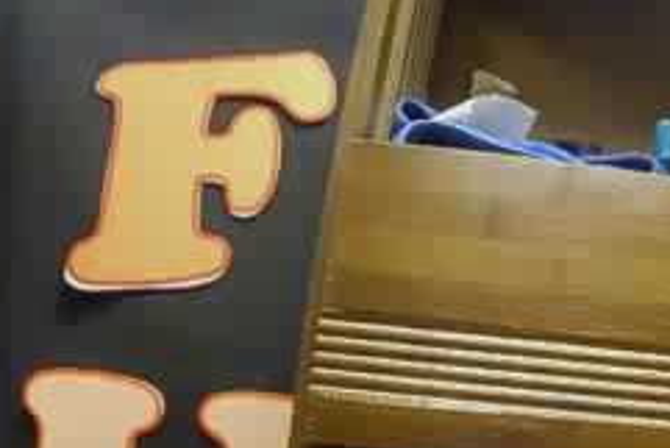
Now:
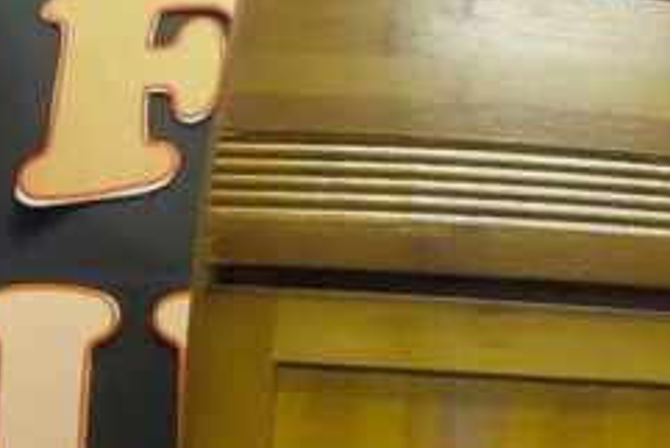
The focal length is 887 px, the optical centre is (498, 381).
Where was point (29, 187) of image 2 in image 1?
[77, 270]
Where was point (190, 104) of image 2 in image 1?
[243, 197]
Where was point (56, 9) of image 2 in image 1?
[111, 84]
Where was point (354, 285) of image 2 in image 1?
out of view
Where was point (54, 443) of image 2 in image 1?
out of view
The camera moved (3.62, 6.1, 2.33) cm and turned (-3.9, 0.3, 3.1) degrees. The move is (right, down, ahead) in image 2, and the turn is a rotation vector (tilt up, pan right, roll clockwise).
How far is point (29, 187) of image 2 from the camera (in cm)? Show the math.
Same point in image 1: (77, 270)
Lens distortion: too large to triangulate
Depth by eye ≈ 82.7 cm
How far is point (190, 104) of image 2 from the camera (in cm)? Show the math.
Same point in image 1: (243, 197)
Lens distortion: too large to triangulate
Depth by eye ≈ 84.3 cm
